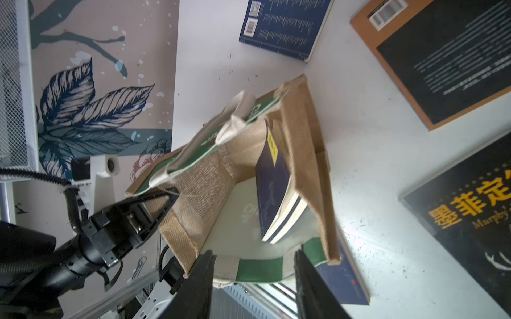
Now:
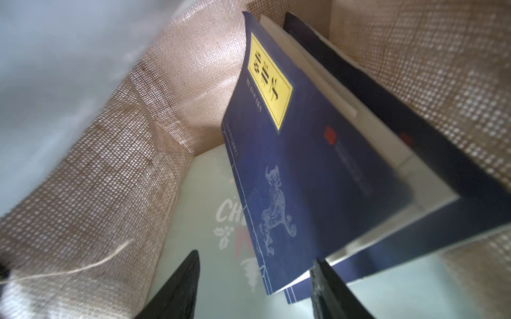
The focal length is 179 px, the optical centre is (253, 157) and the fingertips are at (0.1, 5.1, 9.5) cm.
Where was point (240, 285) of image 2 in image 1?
[249, 238]
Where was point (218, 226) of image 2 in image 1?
[243, 214]
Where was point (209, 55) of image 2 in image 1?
[250, 133]
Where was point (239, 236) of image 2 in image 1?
[252, 218]
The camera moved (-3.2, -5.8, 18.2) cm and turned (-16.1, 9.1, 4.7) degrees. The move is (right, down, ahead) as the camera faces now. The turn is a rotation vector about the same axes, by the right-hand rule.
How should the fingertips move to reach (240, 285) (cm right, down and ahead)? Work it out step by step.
Match in image 1: (249, 238)
Lens distortion: small
Without the rotation = (249, 238) rotated by (16.1, -9.1, -4.7) degrees = (226, 185)
Shift in y = 185 − 285 = -100 px
Pixels from centre = 185 − 157 = 28 px
Depth = (focal length × move down − pixels from centre × move ahead) / shift = (179 × (-5.8) − 28 × 18.2) / (-100) = (-1038.2 − 509.6) / (-100) = -1547.8 / (-100) = 15.5 cm
Right of the camera ≈ -1.1 cm
Down from the camera ≈ 10.3 cm
From the fingertips = (right, down, depth) − fingertips = (-1.1, 10.3, 15.5) − (0.1, 5.1, 9.5) = (-1.2, 5.2, 6.0) cm
Would closing now pinch that exact spot? no
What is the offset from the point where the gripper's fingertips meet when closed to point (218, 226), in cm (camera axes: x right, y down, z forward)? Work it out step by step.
Match in image 1: (243, 214)
Lens distortion: small
Without the rotation = (243, 214) rotated by (16.1, -9.1, -4.7) degrees = (218, 164)
Shift in y = 164 − 226 = -62 px
Pixels from centre = 164 − 157 = 7 px
Depth = (focal length × move down − pixels from centre × move ahead) / shift = (179 × (-5.8) − 7 × 18.2) / (-62) = (-1038.2 − 127.4) / (-62) = -1165.6 / (-62) = 18.8 cm
Right of the camera ≈ -3.7 cm
Down from the camera ≈ 6.7 cm
From the fingertips = (right, down, depth) − fingertips = (-3.7, 6.7, 18.8) − (0.1, 5.1, 9.5) = (-3.8, 1.6, 9.3) cm
Would closing now pinch that exact spot? no
